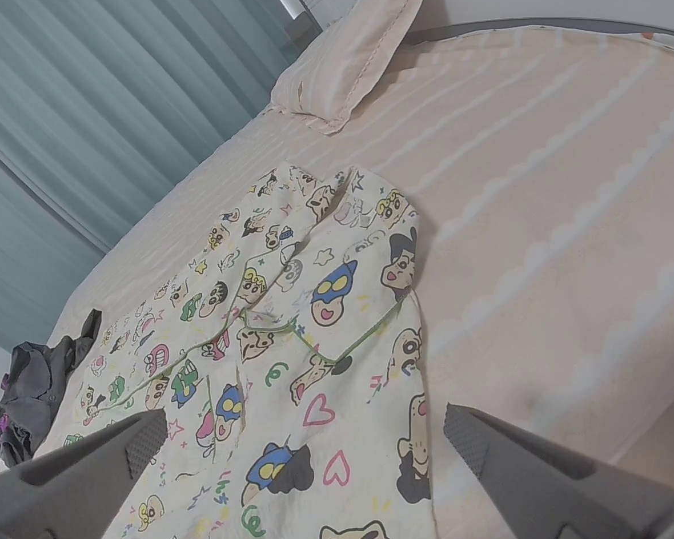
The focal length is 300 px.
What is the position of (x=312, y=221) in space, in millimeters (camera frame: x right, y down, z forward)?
(-28, -55, 338)

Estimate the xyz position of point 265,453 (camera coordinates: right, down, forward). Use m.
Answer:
(-0.047, 0.129, 0.183)

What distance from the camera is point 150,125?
4.257 ft

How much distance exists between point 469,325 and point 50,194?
2.09 m

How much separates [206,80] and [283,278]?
5.040ft

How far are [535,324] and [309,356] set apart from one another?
0.16 metres

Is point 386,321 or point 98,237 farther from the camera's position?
point 98,237

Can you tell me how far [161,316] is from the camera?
42.0 cm

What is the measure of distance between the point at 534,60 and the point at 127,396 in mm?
758

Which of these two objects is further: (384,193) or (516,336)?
(384,193)

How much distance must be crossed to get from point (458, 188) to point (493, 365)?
173mm

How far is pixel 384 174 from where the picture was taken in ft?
1.15

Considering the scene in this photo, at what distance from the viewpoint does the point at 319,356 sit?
21.8 cm

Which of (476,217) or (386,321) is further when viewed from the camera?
(476,217)

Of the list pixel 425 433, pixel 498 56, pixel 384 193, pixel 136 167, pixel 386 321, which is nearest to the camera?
pixel 425 433

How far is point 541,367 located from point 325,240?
0.23 m

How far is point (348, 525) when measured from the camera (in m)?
0.14

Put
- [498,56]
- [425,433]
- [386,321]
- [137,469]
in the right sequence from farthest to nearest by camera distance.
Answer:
[498,56] → [386,321] → [425,433] → [137,469]

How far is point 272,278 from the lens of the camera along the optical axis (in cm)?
32.7

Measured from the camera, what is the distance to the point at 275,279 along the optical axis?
12.86 inches

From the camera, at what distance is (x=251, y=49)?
4.313 feet

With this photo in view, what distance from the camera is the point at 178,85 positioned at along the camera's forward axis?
4.111 feet

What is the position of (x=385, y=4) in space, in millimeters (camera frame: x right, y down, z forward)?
(115, -535, 478)
